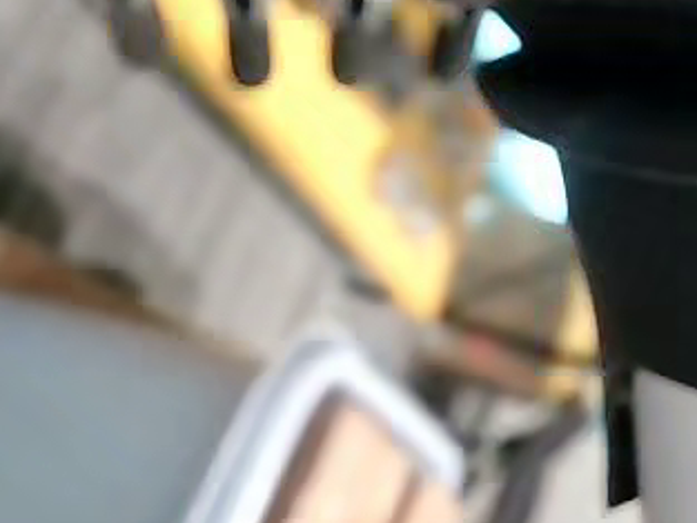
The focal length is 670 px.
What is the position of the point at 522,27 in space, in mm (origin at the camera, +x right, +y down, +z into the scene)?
(17, -23, 67)

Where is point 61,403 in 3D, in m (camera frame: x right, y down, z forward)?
(-0.170, 0.084, 0.388)

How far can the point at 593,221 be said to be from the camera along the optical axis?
0.073 metres

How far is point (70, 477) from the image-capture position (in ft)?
1.187

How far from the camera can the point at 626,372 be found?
8.0 cm

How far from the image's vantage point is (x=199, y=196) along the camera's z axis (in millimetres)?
1032

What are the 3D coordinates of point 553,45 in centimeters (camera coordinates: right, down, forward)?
(1.9, -2.0, 6.5)

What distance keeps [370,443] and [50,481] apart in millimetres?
180

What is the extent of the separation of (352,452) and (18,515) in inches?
7.34

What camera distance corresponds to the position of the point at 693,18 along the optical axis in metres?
0.054

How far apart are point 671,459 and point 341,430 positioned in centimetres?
29.3

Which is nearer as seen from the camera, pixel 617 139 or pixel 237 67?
pixel 617 139

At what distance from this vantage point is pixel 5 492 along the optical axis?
372 millimetres

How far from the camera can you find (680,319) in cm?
7.2

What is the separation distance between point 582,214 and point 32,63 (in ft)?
2.478

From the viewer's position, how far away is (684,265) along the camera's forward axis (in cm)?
6.9

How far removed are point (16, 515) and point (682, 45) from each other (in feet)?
1.321

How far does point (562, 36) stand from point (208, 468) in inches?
12.20

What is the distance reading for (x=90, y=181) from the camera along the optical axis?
821 mm
